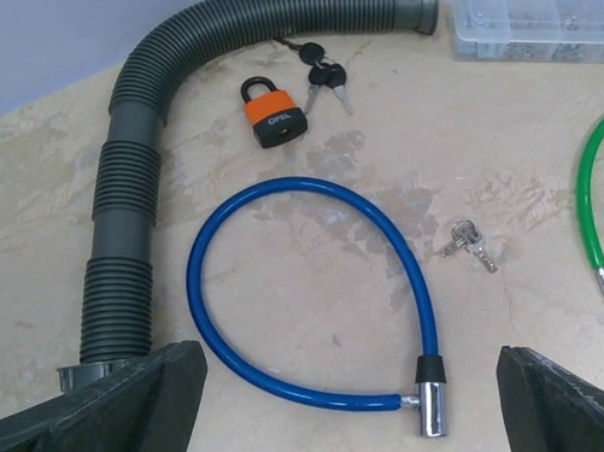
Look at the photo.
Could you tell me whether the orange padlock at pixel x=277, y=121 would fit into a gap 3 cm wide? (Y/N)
N
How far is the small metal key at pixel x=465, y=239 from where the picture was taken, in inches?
17.9
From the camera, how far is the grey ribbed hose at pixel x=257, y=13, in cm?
47.7
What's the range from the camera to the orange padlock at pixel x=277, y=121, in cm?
45.0
